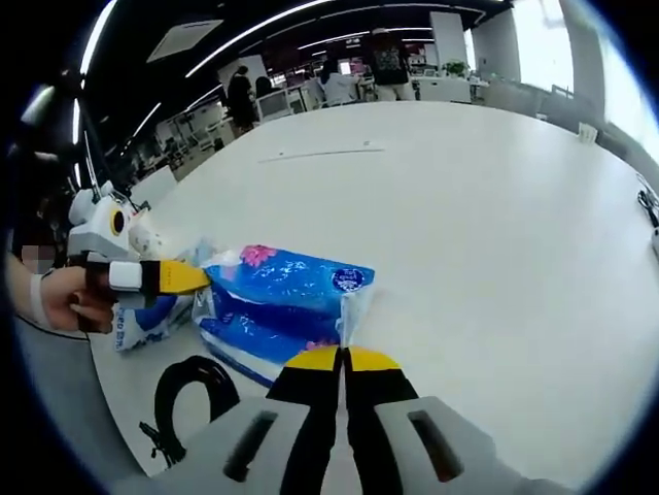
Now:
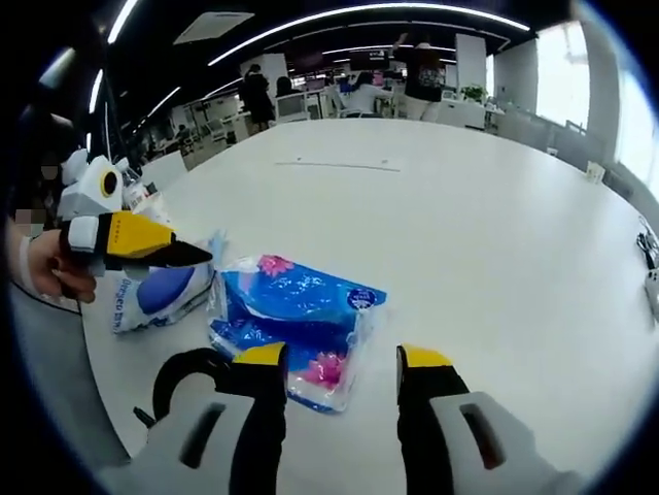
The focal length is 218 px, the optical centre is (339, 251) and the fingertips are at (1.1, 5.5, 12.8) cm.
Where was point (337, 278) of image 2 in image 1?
[321, 260]
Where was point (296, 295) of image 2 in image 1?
[279, 282]
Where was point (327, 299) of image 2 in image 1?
[312, 283]
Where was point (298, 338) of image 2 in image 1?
[283, 328]
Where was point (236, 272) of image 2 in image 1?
[218, 266]
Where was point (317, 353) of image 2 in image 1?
[307, 342]
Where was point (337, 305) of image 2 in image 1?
[322, 288]
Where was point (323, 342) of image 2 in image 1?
[312, 330]
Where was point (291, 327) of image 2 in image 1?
[276, 313]
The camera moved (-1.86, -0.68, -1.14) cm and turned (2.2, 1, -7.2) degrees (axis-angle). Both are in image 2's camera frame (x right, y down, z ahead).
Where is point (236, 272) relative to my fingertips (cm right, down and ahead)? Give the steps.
Match in image 1: (218, 266)
Lens distortion: too large to triangulate
Depth by eye ~ 18.2 cm
Right of the camera ~ -9.3 cm
Down from the camera ~ 1.9 cm
From the fingertips = (right, down, depth) - fingertips = (-9.3, 1.9, 18.2) - (1.1, 5.5, 12.8) = (-10.4, -3.6, 5.4) cm
Between the fingers? no
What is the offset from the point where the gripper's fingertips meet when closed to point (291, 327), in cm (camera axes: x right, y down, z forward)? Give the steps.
Match in image 1: (276, 313)
Lens distortion: too large to triangulate
Depth by eye ~ 14.7 cm
Right of the camera ~ -3.4 cm
Down from the camera ~ 5.4 cm
From the fingertips = (right, down, depth) - fingertips = (-3.4, 5.4, 14.7) - (1.1, 5.5, 12.8) = (-4.5, -0.1, 1.9) cm
Between the fingers? no
